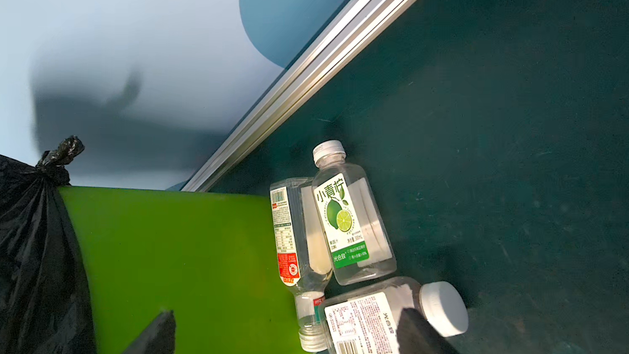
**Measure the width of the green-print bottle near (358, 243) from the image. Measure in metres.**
0.068 metres

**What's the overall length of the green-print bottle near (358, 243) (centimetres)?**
15.6 centimetres

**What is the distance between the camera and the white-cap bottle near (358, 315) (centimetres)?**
30.1 centimetres

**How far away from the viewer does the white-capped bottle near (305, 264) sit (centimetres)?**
35.9 centimetres

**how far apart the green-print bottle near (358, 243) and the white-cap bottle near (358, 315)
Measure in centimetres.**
7.0 centimetres

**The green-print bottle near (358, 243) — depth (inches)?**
12.0 inches

